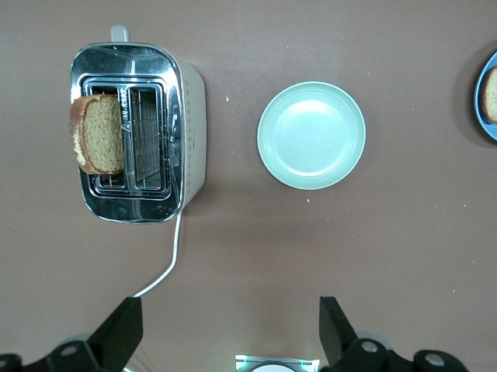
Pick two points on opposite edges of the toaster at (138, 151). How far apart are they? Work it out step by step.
Actual size ≈ 24.3 cm
Opposite edges: (138, 43), (138, 222)
Size in the image = 222 - 43 = 179 px
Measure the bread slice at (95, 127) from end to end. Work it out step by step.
Actual size ≈ 9.9 cm
Opposite edges: (93, 95), (98, 173)
Size in the image = √((98 - 93)² + (173 - 95)²) = 78 px
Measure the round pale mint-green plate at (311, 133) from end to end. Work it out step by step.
Actual size ≈ 19.9 cm
Opposite edges: (311, 81), (311, 189)
Size in the image = 189 - 81 = 108 px
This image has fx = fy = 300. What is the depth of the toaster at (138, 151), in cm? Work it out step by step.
Distance = focal length · actual size / size in the image = 300 · 24.3 / 179 = 40.7 cm
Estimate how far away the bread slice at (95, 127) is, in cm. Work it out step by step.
Distance = focal length · actual size / size in the image = 300 · 9.9 / 78 = 38.1 cm
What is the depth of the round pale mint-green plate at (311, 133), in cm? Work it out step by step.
Distance = focal length · actual size / size in the image = 300 · 19.9 / 108 = 55.3 cm
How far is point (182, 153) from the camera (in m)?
0.417
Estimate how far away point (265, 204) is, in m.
0.615
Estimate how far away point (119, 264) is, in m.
0.663
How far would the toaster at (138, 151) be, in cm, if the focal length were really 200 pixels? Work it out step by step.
Distance = focal length · actual size / size in the image = 200 · 24.3 / 179 = 27.2 cm
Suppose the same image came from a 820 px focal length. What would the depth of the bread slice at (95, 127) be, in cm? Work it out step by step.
Distance = focal length · actual size / size in the image = 820 · 9.9 / 78 = 104.1 cm
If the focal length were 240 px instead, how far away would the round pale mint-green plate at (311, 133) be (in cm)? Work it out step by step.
Distance = focal length · actual size / size in the image = 240 · 19.9 / 108 = 44.2 cm
